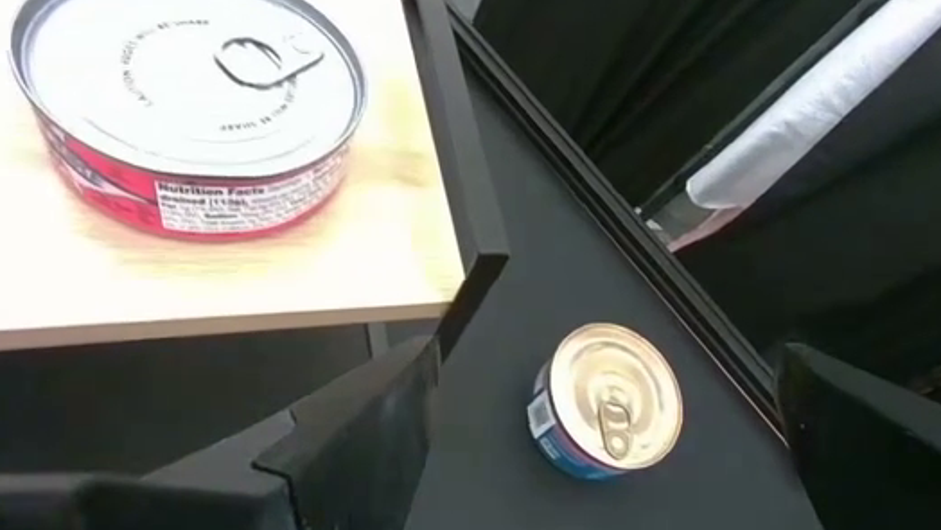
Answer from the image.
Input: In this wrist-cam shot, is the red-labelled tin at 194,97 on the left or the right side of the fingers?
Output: left
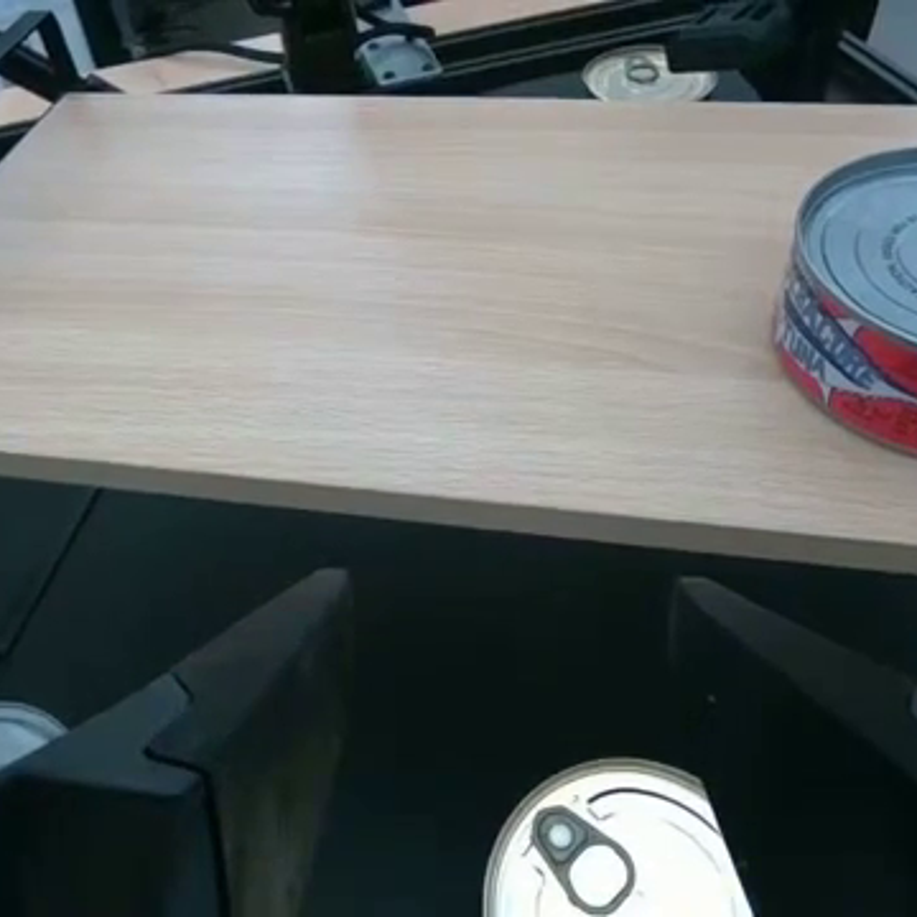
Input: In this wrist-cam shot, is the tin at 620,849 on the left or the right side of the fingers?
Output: right
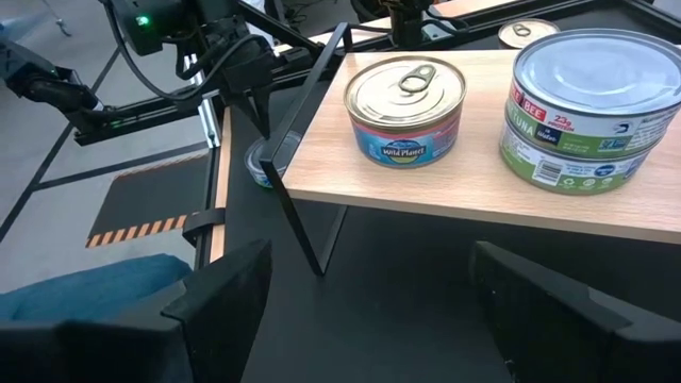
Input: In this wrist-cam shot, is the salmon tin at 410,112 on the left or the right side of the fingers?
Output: right
